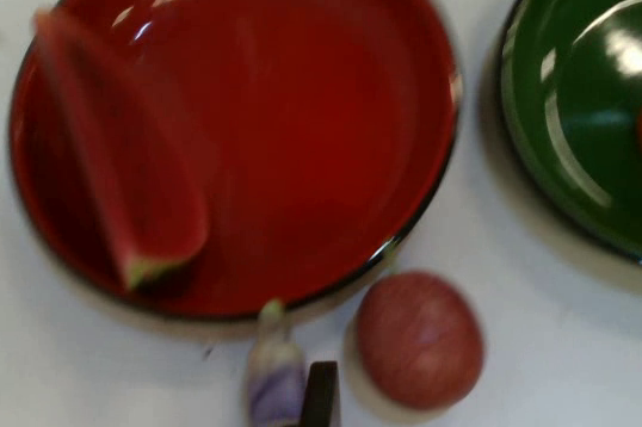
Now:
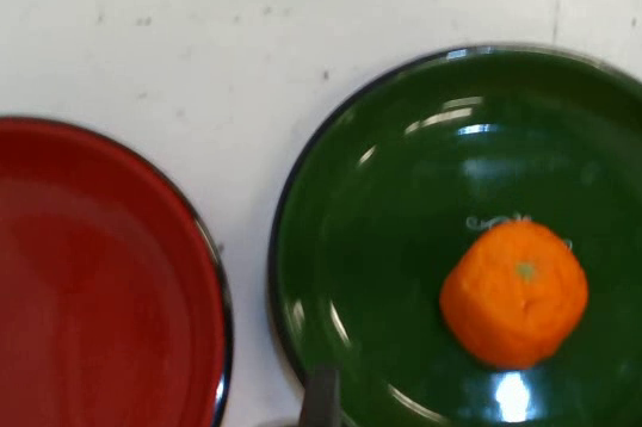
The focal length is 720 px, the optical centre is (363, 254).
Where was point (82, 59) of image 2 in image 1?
out of view
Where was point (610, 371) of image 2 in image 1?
out of view
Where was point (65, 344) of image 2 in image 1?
[304, 114]
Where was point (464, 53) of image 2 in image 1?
out of view
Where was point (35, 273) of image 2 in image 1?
[284, 57]
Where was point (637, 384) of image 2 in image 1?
out of view
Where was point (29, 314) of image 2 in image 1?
[276, 87]
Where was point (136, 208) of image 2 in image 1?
[379, 9]
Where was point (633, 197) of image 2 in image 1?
out of view
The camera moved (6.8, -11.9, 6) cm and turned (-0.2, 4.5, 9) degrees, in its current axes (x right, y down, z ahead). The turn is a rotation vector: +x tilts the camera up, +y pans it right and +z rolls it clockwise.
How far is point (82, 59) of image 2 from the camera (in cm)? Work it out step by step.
Match in image 1: out of view, so can't triangulate
Estimated depth ≈ 41.8 cm
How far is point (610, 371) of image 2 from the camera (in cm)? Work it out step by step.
Match in image 1: out of view, so can't triangulate
Estimated depth ≈ 34.5 cm
